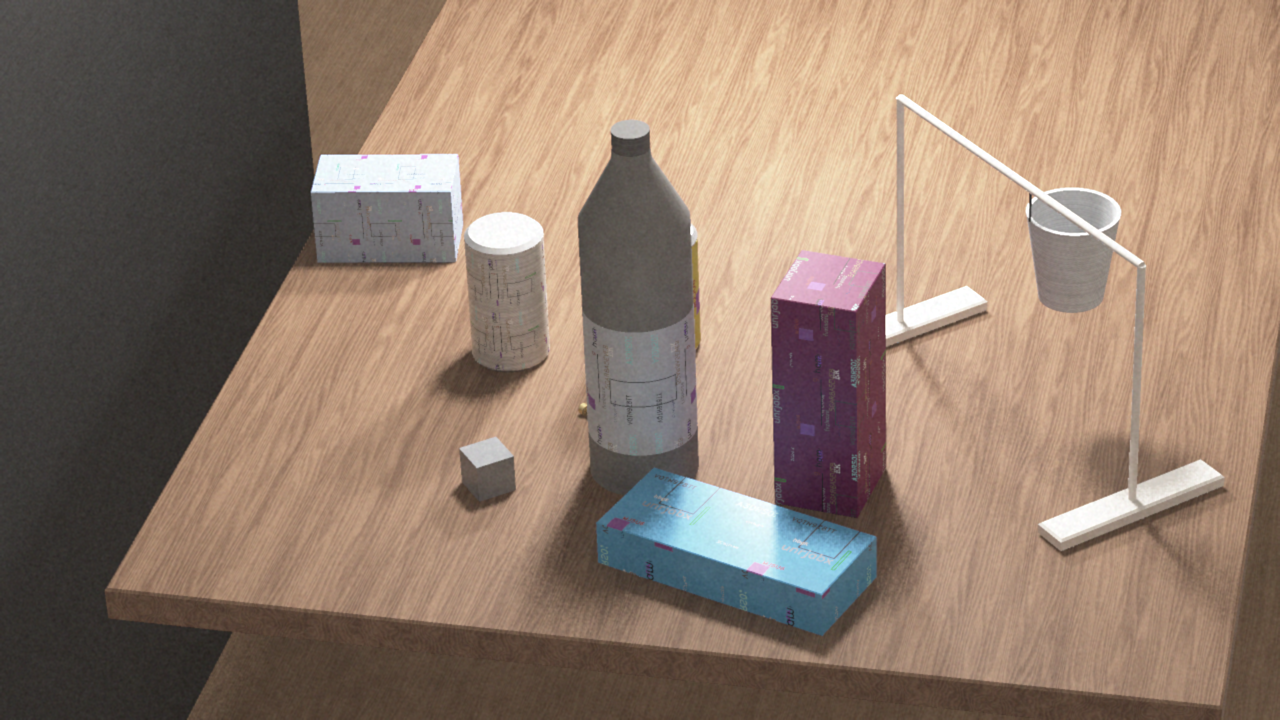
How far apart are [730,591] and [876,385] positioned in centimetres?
21.4

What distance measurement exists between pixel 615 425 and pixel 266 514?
289mm

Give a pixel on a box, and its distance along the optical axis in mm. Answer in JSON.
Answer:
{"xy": [387, 208], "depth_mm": 3318}

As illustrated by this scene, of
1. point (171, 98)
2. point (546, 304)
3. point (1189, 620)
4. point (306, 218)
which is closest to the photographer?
point (1189, 620)

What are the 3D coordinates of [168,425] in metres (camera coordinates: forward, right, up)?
(3.956, -0.492, -0.068)

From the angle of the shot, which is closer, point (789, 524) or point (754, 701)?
point (789, 524)

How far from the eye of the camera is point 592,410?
9.873 feet

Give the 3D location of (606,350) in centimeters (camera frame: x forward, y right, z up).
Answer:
(296.0, -2.6, 0.7)

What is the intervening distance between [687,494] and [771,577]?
0.130 meters

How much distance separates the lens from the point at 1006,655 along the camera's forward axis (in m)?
2.832

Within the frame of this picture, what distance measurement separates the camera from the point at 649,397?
117.13 inches

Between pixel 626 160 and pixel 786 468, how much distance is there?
285 mm

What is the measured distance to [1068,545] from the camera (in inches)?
115.77

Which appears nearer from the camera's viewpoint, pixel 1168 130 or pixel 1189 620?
pixel 1189 620

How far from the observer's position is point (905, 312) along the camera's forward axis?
3.224 meters

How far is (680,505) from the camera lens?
2.944 metres

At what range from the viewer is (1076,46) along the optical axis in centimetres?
364.3

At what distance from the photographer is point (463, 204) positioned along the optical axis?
3.430 metres
